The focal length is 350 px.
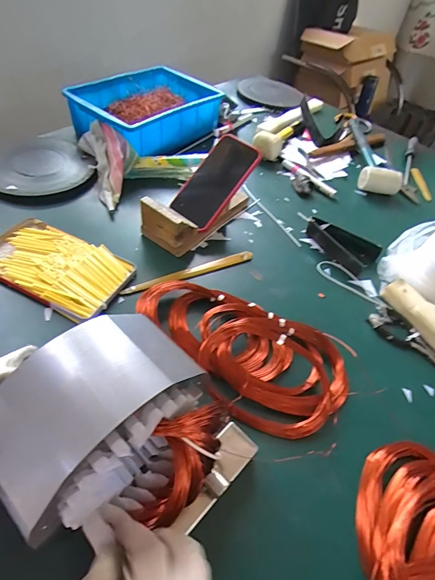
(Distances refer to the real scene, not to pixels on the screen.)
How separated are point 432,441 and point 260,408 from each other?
0.206 meters

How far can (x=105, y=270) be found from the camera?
0.497m

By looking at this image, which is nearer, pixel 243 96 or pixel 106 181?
pixel 106 181

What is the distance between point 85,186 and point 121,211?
0.083m

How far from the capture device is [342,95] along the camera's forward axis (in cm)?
156.2

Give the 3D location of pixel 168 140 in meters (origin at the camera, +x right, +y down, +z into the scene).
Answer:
(-0.102, -0.312, 0.728)

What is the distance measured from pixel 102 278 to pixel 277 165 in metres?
0.488

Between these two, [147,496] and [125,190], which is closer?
[147,496]

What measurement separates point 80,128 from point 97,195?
0.660 ft

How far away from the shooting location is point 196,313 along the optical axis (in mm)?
484

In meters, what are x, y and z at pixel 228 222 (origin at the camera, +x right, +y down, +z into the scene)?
(0.019, -0.122, 0.628)

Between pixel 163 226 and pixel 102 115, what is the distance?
10.62 inches

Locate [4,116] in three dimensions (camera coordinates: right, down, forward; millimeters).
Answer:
(-472, -385, 774)

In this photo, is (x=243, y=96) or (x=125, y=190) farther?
(x=243, y=96)

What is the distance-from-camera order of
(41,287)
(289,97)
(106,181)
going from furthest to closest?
(289,97) > (106,181) > (41,287)

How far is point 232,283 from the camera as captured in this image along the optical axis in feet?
1.766

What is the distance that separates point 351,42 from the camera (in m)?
1.455

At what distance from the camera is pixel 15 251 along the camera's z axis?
0.493 meters

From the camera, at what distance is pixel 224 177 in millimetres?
594

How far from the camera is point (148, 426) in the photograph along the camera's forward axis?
0.228 metres

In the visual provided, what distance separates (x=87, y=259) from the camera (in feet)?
1.637

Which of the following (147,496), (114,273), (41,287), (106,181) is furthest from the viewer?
(106,181)

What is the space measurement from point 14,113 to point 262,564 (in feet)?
3.033
